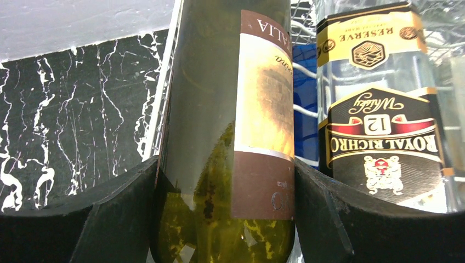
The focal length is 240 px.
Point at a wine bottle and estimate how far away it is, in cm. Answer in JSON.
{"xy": [223, 222], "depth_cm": 9.3}
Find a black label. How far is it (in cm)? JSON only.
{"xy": [383, 152], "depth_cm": 12.4}
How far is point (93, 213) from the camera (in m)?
0.07
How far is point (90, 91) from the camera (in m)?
0.32
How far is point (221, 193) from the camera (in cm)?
9.6
